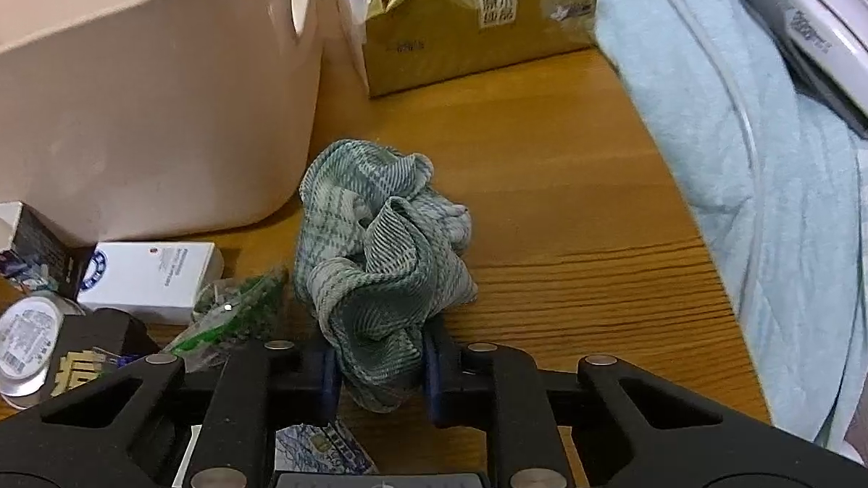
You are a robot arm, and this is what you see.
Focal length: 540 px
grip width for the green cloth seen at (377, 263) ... 4.5 centimetres
